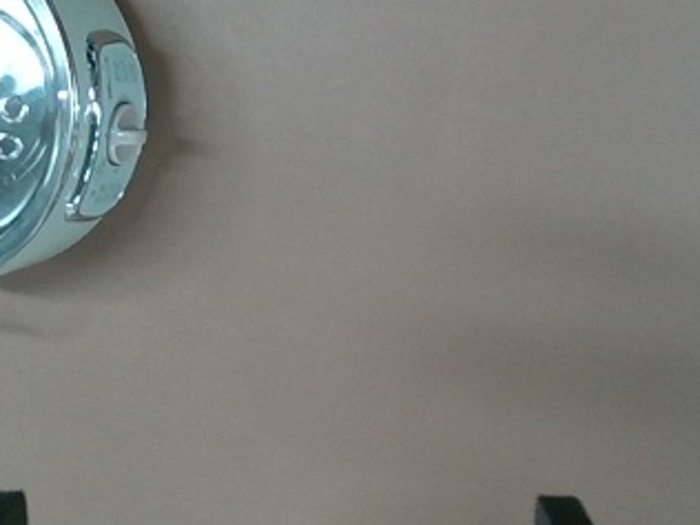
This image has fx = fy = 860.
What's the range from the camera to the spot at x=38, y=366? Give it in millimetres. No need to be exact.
664
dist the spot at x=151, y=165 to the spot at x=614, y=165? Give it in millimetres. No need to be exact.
332
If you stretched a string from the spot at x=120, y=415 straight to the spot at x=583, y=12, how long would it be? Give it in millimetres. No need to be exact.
452
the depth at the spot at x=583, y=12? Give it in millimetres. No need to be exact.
581
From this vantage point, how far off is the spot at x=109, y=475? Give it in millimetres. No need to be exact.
677
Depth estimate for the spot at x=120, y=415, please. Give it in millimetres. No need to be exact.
666
